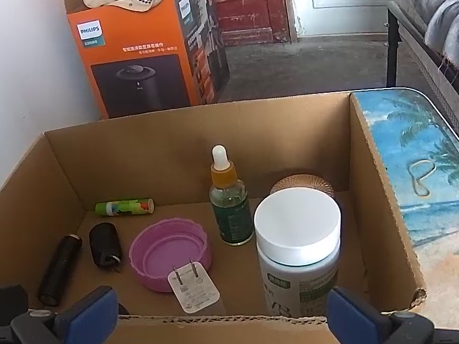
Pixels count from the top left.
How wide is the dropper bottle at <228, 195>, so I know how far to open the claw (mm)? about 32 millimeters
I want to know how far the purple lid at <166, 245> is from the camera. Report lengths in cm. about 37.6 centimeters
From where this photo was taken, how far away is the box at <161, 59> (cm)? about 128.6 centimeters
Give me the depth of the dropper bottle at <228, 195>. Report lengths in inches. about 13.2 inches
